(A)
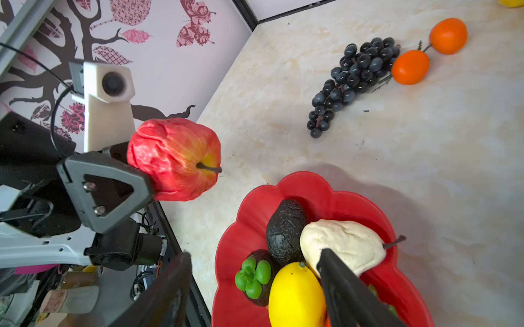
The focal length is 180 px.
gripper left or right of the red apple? right
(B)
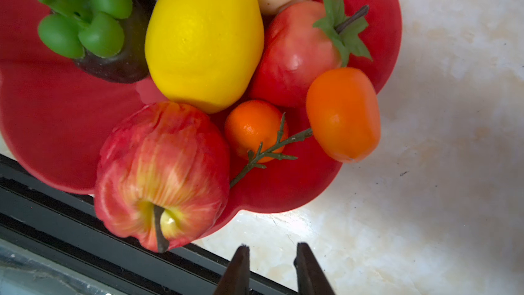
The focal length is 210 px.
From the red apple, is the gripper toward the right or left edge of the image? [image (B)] right
